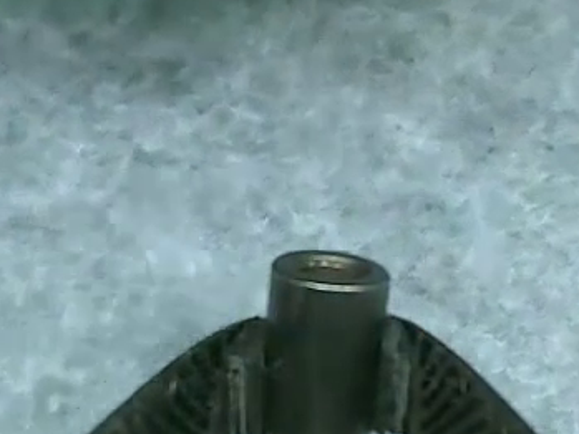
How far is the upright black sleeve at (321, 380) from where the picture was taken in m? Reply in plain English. The camera sees the upright black sleeve at (321, 380) at a depth of 0.112m.
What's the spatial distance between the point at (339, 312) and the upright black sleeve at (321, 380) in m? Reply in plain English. Taking depth into account, the point at (339, 312) and the upright black sleeve at (321, 380) are 0.011m apart.
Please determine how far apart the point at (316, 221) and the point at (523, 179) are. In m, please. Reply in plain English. The segment joining the point at (316, 221) and the point at (523, 179) has a length of 0.042m.
